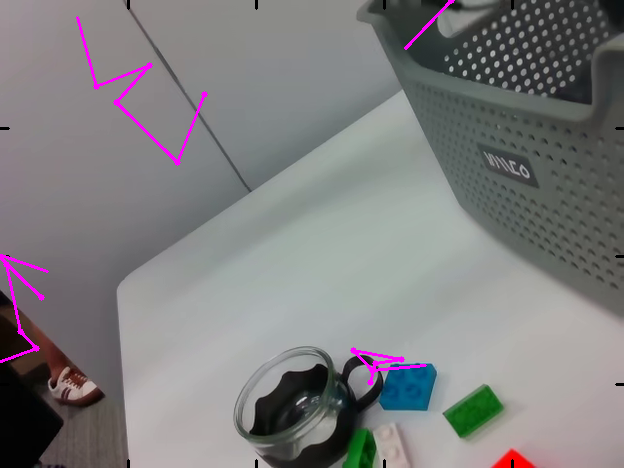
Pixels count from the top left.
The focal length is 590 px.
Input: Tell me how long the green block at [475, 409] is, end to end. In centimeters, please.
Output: 3.2
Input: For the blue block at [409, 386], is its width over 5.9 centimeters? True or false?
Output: False
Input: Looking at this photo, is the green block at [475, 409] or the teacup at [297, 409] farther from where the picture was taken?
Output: teacup
